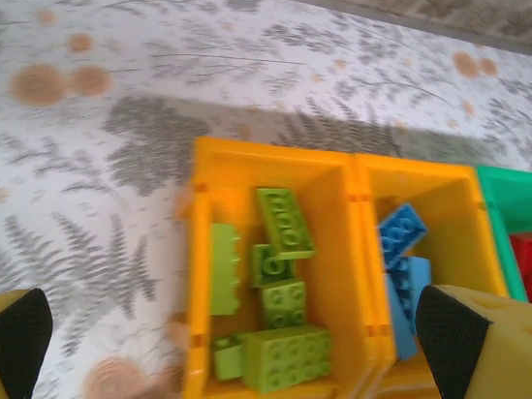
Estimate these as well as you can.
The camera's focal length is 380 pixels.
Does the lime brick near (x=285, y=224) lie on the left-hand or right-hand side of the gripper? Right.
If the end effector travels 10 centimetres straight along where it's pointed, does it stop short of the orange-yellow plastic bin near (x=232, y=168)? Yes.
